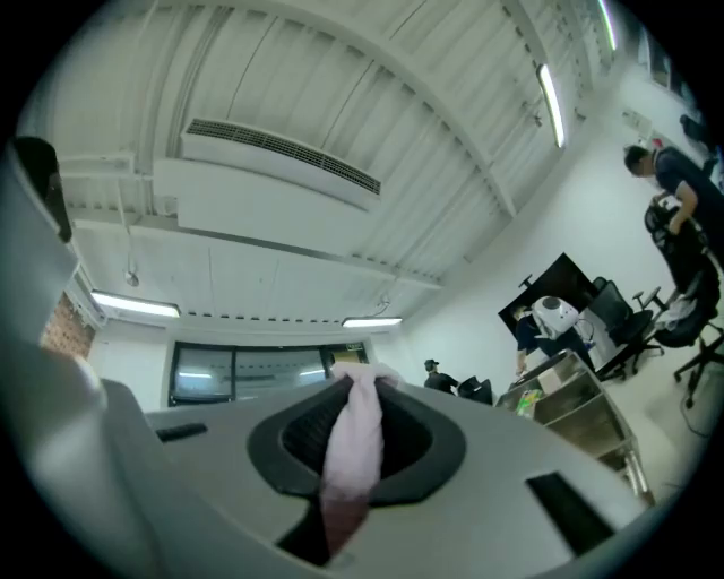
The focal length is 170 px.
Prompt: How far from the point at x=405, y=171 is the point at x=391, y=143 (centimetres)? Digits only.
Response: 32.4

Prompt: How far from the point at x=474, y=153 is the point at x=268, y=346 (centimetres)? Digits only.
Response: 410.4

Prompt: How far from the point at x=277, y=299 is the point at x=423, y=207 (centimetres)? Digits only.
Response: 230.3

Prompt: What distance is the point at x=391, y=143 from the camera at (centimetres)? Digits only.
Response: 122.7

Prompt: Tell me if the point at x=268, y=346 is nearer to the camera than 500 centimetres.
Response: yes

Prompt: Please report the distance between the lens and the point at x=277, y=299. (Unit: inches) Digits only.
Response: 90.9

